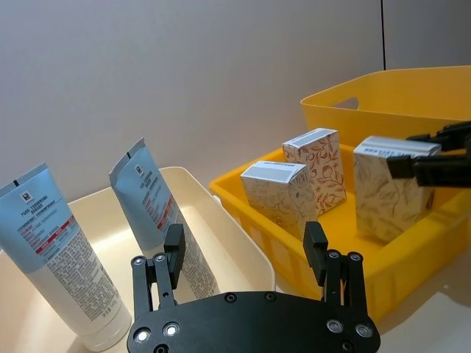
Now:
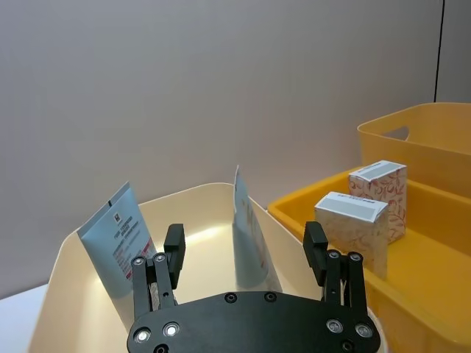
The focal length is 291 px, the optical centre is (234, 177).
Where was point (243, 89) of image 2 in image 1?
[183, 71]
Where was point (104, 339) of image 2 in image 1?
[51, 323]
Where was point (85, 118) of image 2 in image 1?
[22, 112]
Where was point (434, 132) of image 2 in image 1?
[384, 100]
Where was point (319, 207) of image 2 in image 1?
[244, 176]
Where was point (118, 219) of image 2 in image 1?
[27, 198]
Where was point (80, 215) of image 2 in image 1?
hidden
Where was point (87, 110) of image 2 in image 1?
[22, 103]
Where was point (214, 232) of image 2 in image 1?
hidden
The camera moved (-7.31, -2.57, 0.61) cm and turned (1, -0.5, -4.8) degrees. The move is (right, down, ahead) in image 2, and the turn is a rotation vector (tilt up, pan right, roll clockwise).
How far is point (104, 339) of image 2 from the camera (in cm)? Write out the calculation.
Match in image 1: (51, 323)
Lens distortion: small
Corrected for the turn = (51, 323) rotated by (-1, 0.5, 4.8) degrees = (41, 313)
Parallax in x = 41 - 104 = -63 px
Pixels from centre = 41 - 234 = -193 px
Depth = (focal length * move right - pixels from centre * move ahead) / parallax = (291 * (-7.31) - (-193) * 0.61) / (-63) = (-2127.21 - (-117.73)) / (-63) = -2009.48 / (-63) = 31.9 cm
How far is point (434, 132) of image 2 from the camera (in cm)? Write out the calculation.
Match in image 1: (384, 100)
Lens distortion: small
Corrected for the turn = (384, 100) rotated by (-1, 0.5, 4.8) degrees = (392, 118)
Parallax in x = 392 - 434 = -42 px
Pixels from centre = 392 - 234 = 158 px
Depth = (focal length * move right - pixels from centre * move ahead) / parallax = (291 * (-7.31) - 158 * 0.61) / (-42) = (-2127.21 - 96.38) / (-42) = -2223.59 / (-42) = 52.9 cm
